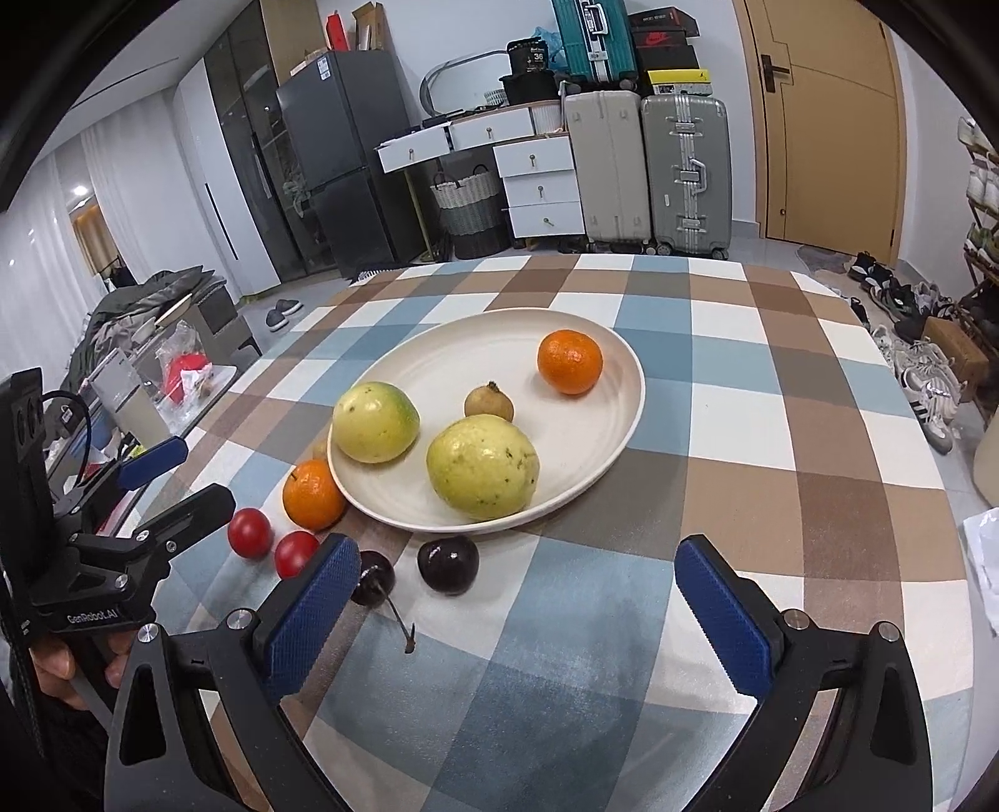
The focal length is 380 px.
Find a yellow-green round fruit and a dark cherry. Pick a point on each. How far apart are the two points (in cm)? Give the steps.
Yellow-green round fruit: at (484, 466), depth ≈ 18.4 cm
Dark cherry: at (449, 562), depth ≈ 18.2 cm
Offset across the image ≈ 5.2 cm
Depth offset = 18.4 − 18.2 = 0.2 cm
Distance = √(offset across the image² + depth offset²) = √(5.2² + 0.2²) = 5.2 cm
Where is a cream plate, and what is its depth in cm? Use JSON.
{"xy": [577, 435], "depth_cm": 25.5}
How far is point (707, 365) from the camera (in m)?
0.286
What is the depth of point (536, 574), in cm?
19.4
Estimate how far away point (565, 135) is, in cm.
147.3
